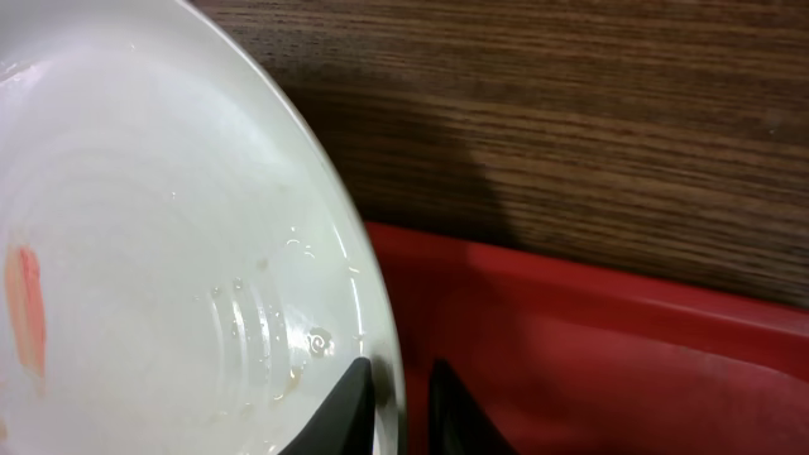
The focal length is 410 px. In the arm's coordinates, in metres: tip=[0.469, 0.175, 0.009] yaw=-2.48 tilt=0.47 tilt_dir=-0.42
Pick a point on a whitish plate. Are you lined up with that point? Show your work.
Whitish plate: pixel (195, 327)
Spot straight below the gripper: (399, 376)
Error right in the image: about -0.056 m
Error up in the image: about 0.007 m
Image right, in the arm's axes = (cos(yaw), sin(yaw)) = (cos(-2.48), sin(-2.48)) = (-0.789, -0.614)
Image up, in the arm's axes = (-sin(yaw), cos(yaw)) = (0.614, -0.789)
Move = error right * image right + error up * image up = -0.056 * (-0.789, -0.614) + 0.007 * (0.614, -0.789) = (0.048, 0.029) m
New position = tip + move = (0.469, 0.175) + (0.048, 0.029) = (0.517, 0.204) m
Distance to move = sqrt(0.048^2 + 0.029^2) = 0.056 m
Lined up (within 0.02 m)? 0.056 >= 0.02, so no
